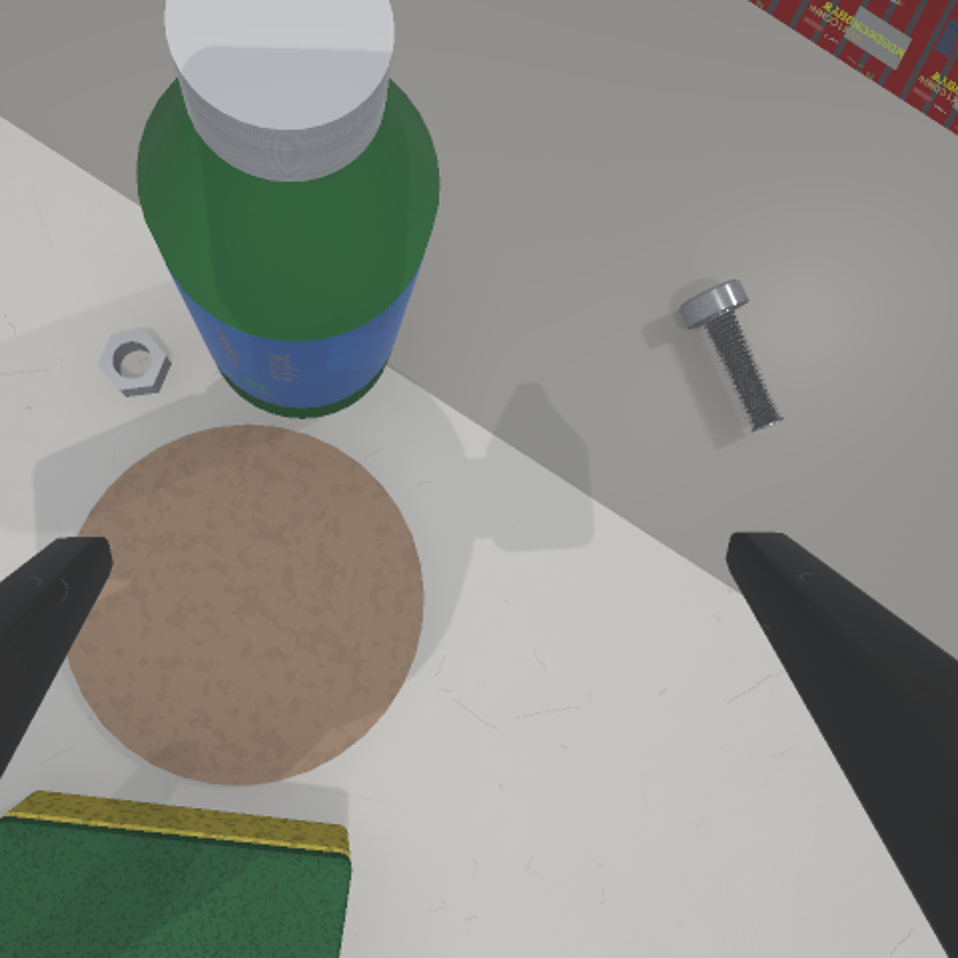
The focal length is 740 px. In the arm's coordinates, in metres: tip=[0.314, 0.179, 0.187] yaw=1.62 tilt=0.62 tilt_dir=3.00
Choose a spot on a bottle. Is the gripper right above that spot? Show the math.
Bottle: at (290, 194)
Where the gripper would land, going straight down: (365, 560)
Error right in the image ~ -0.017 m
Error up in the image ~ 0.054 m
Image right, in the arm's axes = (cos(yaw), sin(yaw)) = (cos(1.62), sin(1.62)) = (-0.049, 0.999)
Image up, in the arm's axes = (-sin(yaw), cos(yaw)) = (-0.999, -0.049)
Move = error right * image right + error up * image up = -0.017 * (-0.049, 0.999) + 0.054 * (-0.999, -0.049) = (-0.053, -0.020) m
Goal = tip + move = (0.314, 0.179) + (-0.053, -0.020) = (0.261, 0.159) m
Distance to move = sqrt((-0.053)**2 + (-0.020)**2) = 0.057 m
Lined up (within 0.02 m)? 0.057 >= 0.02, so no
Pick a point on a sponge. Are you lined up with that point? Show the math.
Sponge: at (156, 883)
Where the gripper would land, going straight down: (365, 560)
Error right in the image ~ -0.051 m
Error up in the image ~ -0.075 m
Image right, in the arm's axes = (cos(yaw), sin(yaw)) = (cos(1.62), sin(1.62)) = (-0.049, 0.999)
Image up, in the arm's axes = (-sin(yaw), cos(yaw)) = (-0.999, -0.049)
Move = error right * image right + error up * image up = -0.051 * (-0.049, 0.999) + (-0.075) * (-0.999, -0.049) = (0.077, -0.047) m
Goal = tip + move = (0.314, 0.179) + (0.077, -0.047) = (0.391, 0.132) m
Distance to move = sqrt(0.077**2 + (-0.047)**2) = 0.090 m
Lined up (within 0.02 m)? 0.090 >= 0.02, so no
